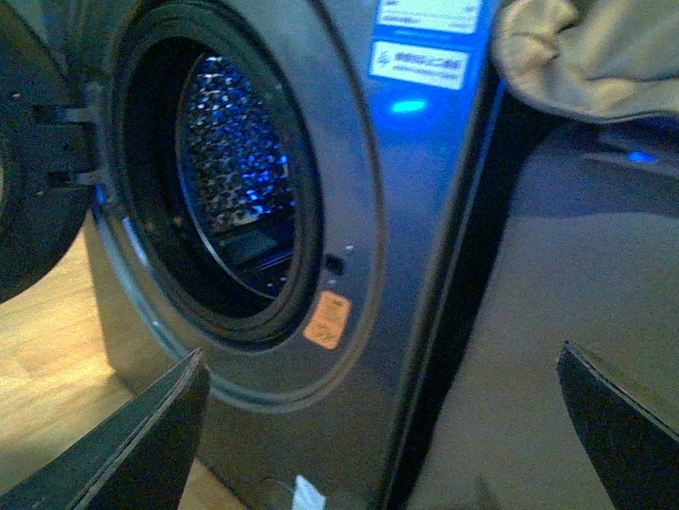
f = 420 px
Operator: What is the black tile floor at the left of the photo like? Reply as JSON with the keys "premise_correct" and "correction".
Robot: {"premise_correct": false, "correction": "The floor is not black tile; it looks like light brown wood."}
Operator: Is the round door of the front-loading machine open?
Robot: Yes, it is open.
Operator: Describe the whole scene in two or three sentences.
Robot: A grey front-loading washing machine stands on a light wooden floor, with a view into its perforated metal drum. Another dark grey surface is to its right, with beige cloth above it. Two dark gripper fingers reach in from the lower left and lower right.
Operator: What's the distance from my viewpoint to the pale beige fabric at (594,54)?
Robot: 19.2 centimeters
